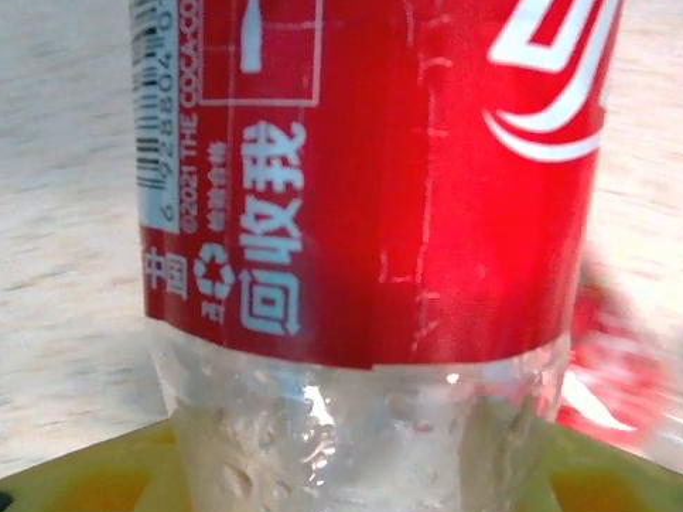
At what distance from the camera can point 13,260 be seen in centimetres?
18.0

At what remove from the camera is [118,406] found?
0.611 ft

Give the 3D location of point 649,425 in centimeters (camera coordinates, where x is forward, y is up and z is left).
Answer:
(16.0, -4.9, -8.9)

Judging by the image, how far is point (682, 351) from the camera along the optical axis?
0.23 meters

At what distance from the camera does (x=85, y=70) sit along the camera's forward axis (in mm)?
184

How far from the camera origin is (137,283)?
0.616 ft

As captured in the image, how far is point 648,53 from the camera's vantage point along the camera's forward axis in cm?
22.8

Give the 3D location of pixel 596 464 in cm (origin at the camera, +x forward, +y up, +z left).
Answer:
(7.1, -2.7, -3.3)

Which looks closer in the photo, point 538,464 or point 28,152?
point 538,464

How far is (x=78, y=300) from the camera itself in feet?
0.60

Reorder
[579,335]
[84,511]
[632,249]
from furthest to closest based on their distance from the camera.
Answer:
[632,249], [579,335], [84,511]

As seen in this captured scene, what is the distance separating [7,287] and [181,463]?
142 millimetres

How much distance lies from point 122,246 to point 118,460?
0.417 ft

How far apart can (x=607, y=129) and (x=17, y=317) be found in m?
0.23

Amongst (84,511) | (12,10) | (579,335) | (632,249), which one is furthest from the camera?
(632,249)

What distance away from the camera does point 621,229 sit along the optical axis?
0.23 metres

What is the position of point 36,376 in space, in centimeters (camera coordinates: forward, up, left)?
(18.1, -4.0, 10.1)

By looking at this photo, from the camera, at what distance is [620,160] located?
225 mm

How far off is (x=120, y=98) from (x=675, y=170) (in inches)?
8.75

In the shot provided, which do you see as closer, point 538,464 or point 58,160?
point 538,464

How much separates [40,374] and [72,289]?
30 millimetres

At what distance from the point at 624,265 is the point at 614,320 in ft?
0.25

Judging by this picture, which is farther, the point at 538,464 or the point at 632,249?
the point at 632,249
